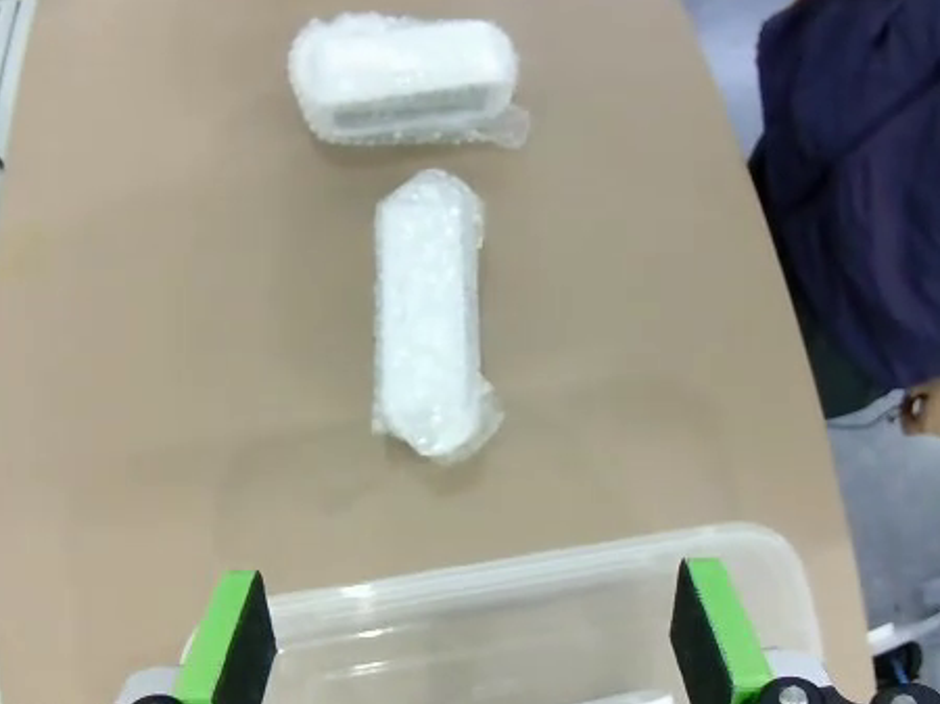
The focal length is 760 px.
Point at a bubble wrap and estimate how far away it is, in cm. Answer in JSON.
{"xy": [433, 395], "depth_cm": 41.3}
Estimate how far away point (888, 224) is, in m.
0.554
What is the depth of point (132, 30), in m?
0.582
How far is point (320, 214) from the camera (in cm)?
53.3
